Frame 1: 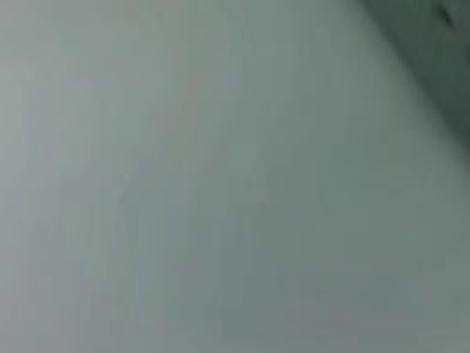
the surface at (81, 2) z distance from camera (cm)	24.4
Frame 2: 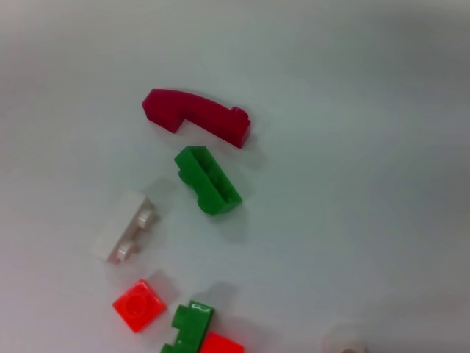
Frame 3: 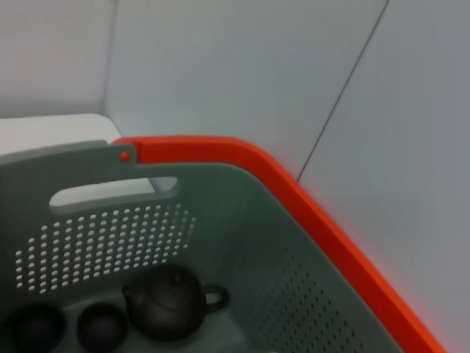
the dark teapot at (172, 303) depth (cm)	42.3
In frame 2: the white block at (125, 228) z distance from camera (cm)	18.6
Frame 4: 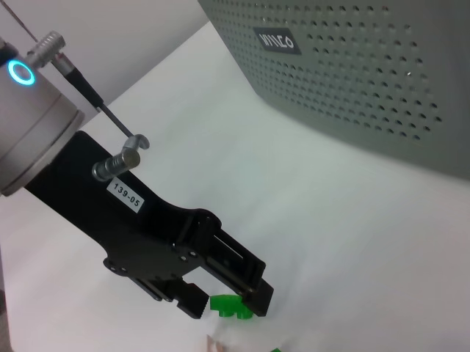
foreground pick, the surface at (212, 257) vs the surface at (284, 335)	surface at (212, 257)
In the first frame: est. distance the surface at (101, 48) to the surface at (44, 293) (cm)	5.5
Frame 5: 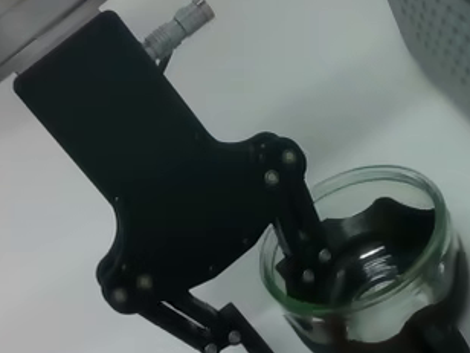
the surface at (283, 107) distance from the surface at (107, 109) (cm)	24.6
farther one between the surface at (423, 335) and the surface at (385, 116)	surface at (385, 116)
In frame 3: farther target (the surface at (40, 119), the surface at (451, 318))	surface at (40, 119)
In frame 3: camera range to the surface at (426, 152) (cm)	29.6
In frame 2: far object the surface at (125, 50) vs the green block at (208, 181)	surface at (125, 50)
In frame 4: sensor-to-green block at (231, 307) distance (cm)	30.0
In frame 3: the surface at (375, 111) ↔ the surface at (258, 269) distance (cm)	19.4
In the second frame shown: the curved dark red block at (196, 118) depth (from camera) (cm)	20.7
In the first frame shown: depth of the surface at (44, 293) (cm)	21.9
